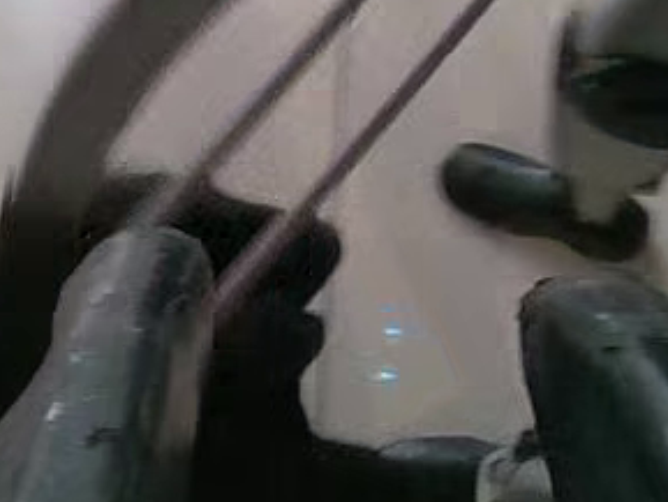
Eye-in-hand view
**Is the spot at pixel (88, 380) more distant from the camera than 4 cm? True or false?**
True.

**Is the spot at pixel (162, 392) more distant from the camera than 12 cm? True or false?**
False.

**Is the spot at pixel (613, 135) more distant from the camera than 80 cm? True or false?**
False.

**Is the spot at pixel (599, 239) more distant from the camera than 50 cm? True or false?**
True.

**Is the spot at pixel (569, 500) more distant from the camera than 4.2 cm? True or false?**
True.

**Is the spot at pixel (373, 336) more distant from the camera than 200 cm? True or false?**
False.

